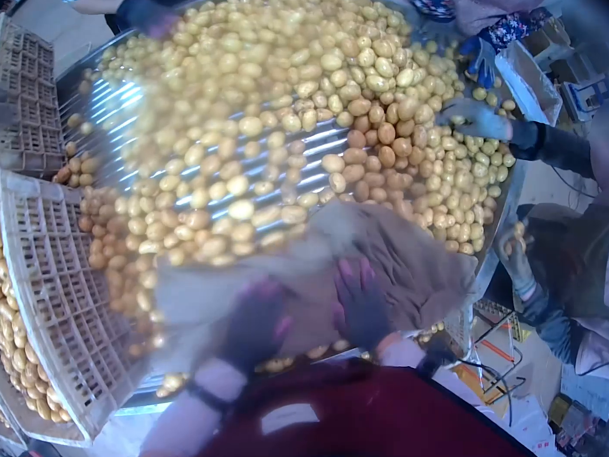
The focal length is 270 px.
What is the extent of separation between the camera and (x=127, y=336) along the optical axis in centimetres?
48.1

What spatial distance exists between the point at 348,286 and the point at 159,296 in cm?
37.2

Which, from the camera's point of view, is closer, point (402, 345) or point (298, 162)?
point (402, 345)

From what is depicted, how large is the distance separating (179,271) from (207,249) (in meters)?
0.074

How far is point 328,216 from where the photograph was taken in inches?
19.43

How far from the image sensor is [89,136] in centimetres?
47.6

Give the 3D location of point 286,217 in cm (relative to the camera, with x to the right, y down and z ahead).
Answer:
(-3.4, -2.1, 50.4)

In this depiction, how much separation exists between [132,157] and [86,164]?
0.493 feet

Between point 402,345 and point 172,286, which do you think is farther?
point 172,286

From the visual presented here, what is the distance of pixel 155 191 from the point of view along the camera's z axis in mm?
483

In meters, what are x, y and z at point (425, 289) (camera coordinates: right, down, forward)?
(0.252, 0.122, 0.499)

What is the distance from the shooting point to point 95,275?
47.8cm

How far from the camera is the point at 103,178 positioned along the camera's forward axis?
48.1 centimetres

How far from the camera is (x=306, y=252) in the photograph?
0.483 m

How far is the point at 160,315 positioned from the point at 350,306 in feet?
1.237

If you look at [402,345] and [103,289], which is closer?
[402,345]

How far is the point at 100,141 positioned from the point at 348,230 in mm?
613

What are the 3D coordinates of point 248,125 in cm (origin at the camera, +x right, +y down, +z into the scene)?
(-10.7, -20.6, 49.3)

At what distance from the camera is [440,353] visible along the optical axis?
0.391 m

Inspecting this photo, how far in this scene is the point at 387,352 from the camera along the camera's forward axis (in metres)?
0.413

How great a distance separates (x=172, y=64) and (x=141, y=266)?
0.447 meters
